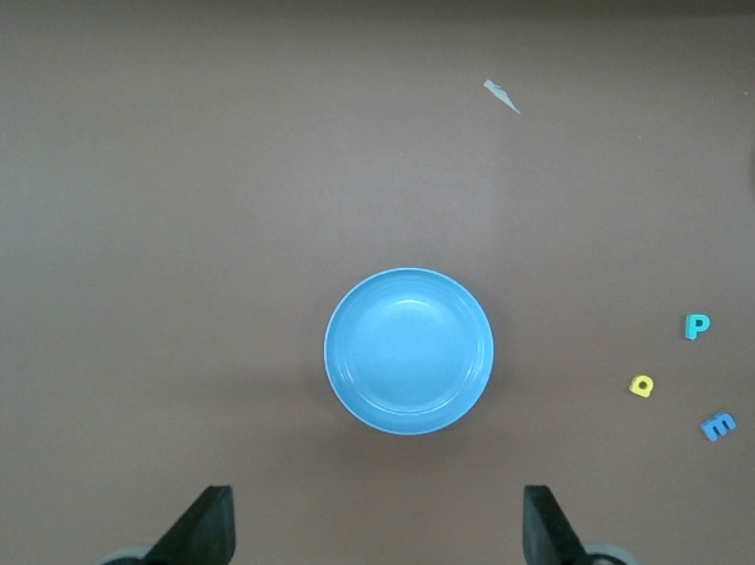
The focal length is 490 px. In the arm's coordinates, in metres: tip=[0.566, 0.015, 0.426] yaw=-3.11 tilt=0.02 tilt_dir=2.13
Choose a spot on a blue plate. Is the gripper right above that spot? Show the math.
Blue plate: pixel (408, 337)
Going straight down, the gripper lands at: (398, 324)
Error right in the picture: about 0.012 m
Error up in the picture: about -0.015 m
Picture right, in the arm's axes = (cos(yaw), sin(yaw)) = (cos(-3.11), sin(-3.11)) = (-1.000, -0.032)
Picture up, in the arm's axes = (-sin(yaw), cos(yaw)) = (0.032, -1.000)
Move = error right * picture right + error up * picture up = 0.012 * (-1.000, -0.032) + (-0.015) * (0.032, -1.000) = (-0.012, 0.015) m
Target = tip + move = (0.566, 0.015) + (-0.012, 0.015) = (0.554, 0.030) m
Length of the move = sqrt((-0.012)^2 + 0.015^2) = 0.019 m
Lined up (within 0.02 m)? 0.019 < 0.02, so yes
